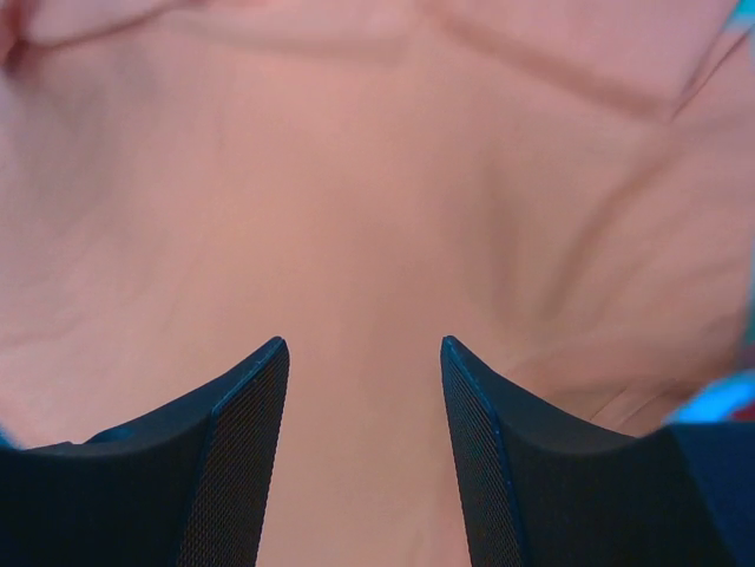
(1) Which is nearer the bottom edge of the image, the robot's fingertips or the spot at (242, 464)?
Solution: the spot at (242, 464)
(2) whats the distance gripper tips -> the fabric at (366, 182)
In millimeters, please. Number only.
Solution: 147
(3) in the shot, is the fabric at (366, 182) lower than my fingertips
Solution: no
